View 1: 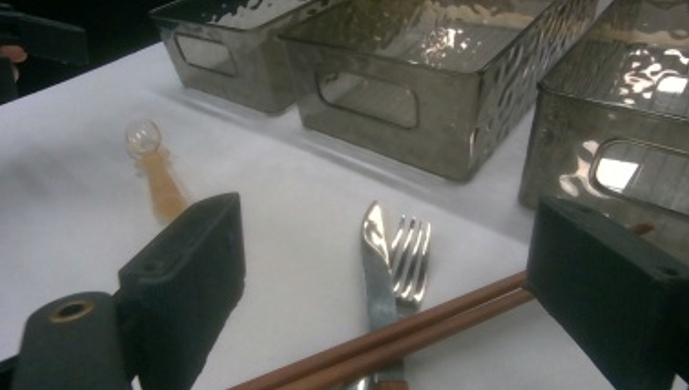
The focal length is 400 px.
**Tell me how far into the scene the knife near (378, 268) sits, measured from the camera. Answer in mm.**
Estimated at 206 mm.

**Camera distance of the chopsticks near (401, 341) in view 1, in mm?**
The camera is 170 mm from the chopsticks near (401, 341) in view 1.

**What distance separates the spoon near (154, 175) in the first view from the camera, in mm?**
Around 296 mm.

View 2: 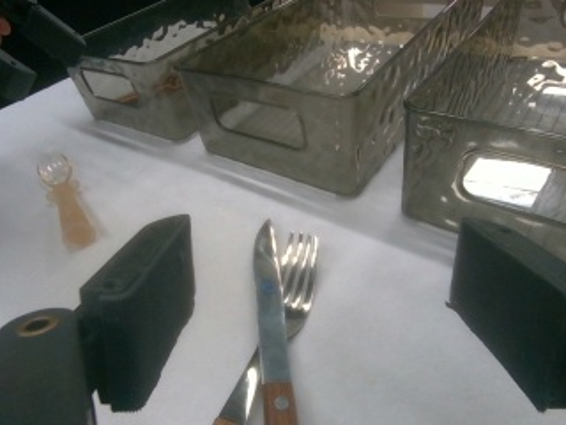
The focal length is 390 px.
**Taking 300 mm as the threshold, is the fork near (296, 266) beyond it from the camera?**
no

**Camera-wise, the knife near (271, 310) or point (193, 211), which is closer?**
It's the knife near (271, 310).

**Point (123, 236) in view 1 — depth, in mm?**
Its depth is about 260 mm.

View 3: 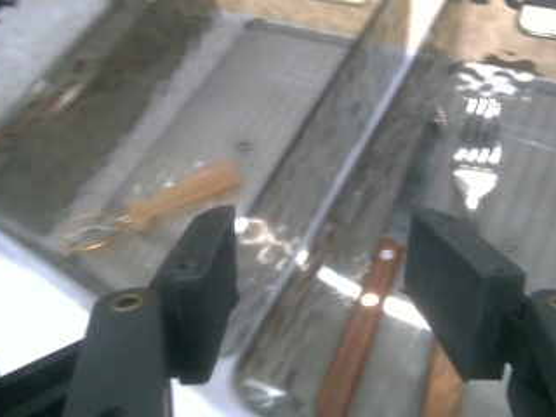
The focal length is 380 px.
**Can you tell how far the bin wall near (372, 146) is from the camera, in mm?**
Close to 178 mm.

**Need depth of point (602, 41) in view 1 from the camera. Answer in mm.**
I'd say 259 mm.

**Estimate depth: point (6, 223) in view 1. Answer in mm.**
Maybe 284 mm.

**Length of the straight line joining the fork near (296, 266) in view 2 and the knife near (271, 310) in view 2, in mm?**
Estimated: 37 mm.

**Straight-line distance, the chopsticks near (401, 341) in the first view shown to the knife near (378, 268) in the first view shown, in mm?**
I get 44 mm.

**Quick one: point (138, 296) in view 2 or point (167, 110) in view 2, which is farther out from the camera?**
point (167, 110) in view 2

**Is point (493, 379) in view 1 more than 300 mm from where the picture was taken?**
no

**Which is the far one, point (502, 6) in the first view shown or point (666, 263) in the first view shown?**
Farther: point (502, 6) in the first view shown

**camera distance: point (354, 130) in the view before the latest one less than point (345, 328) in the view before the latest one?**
no

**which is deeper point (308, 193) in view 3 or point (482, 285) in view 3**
That would be point (308, 193) in view 3.

